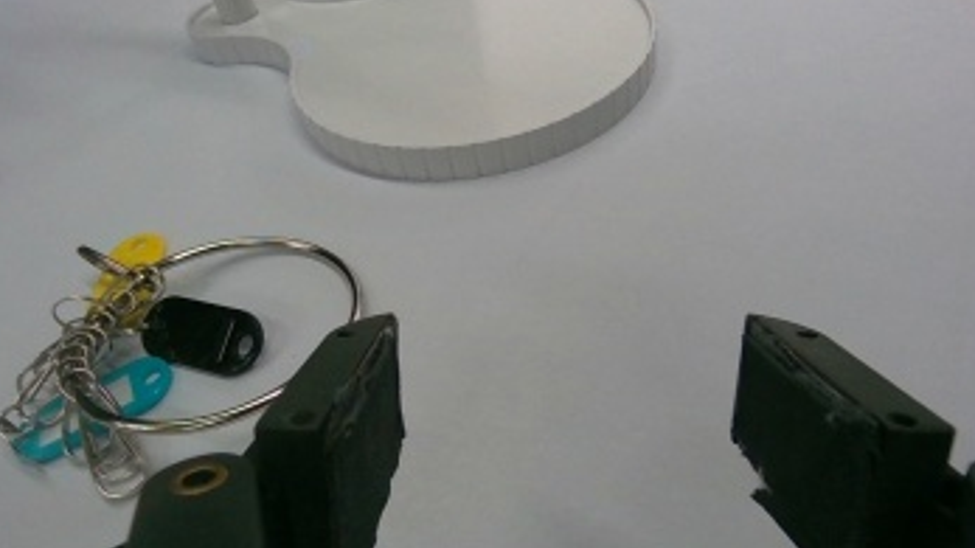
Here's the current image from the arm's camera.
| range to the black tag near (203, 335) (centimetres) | 19.5 |
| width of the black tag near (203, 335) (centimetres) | 2.0 |
